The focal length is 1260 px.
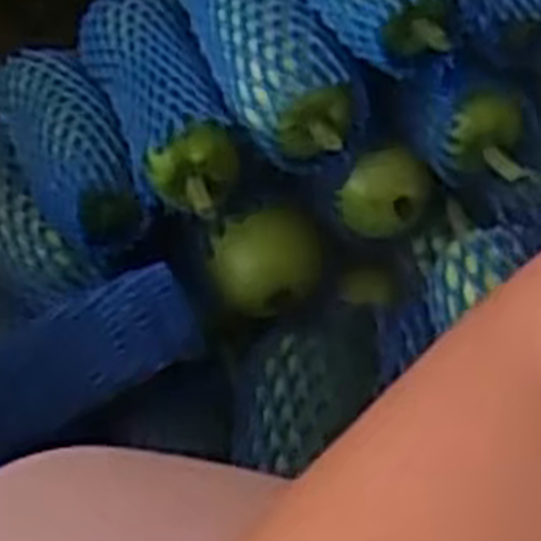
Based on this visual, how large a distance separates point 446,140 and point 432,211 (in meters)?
0.06

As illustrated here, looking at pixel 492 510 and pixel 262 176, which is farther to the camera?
pixel 262 176

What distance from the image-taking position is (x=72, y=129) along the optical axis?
72.6cm

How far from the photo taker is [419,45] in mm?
648

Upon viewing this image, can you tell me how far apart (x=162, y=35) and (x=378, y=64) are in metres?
0.16

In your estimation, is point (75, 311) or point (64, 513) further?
point (75, 311)

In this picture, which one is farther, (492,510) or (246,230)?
(246,230)

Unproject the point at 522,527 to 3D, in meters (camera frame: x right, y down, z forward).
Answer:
(0.064, 0.065, 0.326)

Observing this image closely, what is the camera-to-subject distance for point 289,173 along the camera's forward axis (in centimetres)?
68.1

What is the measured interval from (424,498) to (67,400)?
0.38 metres

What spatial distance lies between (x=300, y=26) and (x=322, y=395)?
200mm

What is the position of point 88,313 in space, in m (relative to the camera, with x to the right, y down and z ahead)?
(-0.096, 0.022, 0.681)

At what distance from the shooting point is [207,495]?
51.3cm

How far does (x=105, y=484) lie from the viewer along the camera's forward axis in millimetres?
510

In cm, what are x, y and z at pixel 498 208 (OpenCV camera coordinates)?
(13.2, -3.6, 72.5)

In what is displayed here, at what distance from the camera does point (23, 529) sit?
496 millimetres

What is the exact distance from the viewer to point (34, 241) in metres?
0.75

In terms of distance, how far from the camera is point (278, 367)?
692mm

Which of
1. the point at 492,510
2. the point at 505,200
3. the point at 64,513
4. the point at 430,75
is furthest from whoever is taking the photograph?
the point at 505,200

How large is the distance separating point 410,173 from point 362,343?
9.7cm

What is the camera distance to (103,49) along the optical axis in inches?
30.80

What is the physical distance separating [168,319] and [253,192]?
0.08 meters

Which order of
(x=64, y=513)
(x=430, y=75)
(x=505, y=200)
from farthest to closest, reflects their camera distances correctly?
(x=505, y=200) > (x=430, y=75) > (x=64, y=513)
